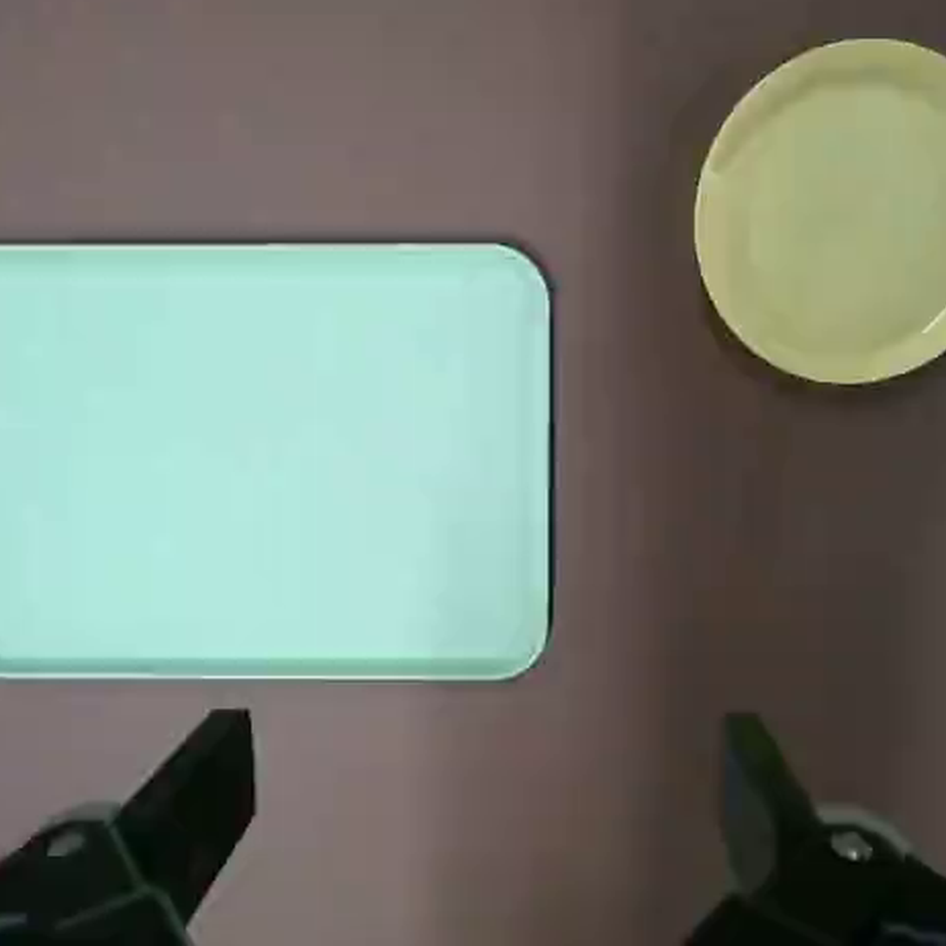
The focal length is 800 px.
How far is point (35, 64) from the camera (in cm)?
43.7
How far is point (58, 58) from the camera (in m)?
0.436
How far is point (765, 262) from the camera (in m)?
0.459
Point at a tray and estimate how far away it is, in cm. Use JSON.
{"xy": [209, 460], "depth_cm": 48.4}
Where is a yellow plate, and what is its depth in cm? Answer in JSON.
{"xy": [859, 225], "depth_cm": 45.6}
